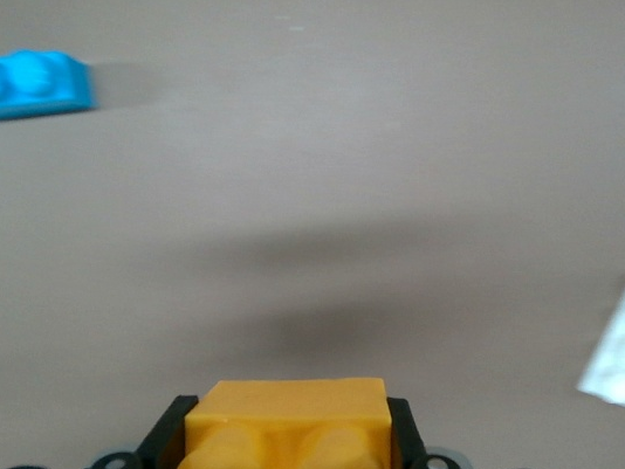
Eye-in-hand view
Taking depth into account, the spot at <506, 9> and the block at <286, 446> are 0.354m apart.
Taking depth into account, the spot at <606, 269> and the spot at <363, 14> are 0.290m apart.
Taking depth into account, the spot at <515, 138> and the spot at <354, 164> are 0.131m apart.
